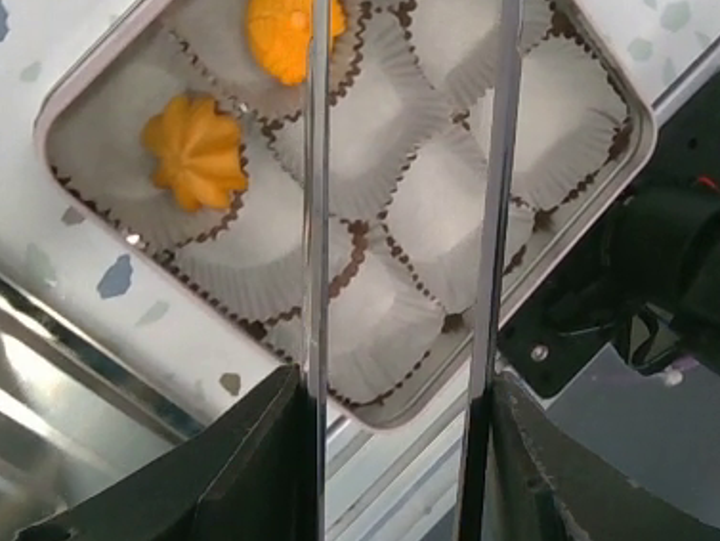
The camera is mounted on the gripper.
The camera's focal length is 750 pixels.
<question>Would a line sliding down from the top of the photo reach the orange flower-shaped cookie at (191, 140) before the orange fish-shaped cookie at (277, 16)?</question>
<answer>no</answer>
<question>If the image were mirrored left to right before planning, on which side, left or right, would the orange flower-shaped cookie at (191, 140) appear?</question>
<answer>right</answer>
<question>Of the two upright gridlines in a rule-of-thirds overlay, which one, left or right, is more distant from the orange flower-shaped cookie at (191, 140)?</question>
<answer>right</answer>
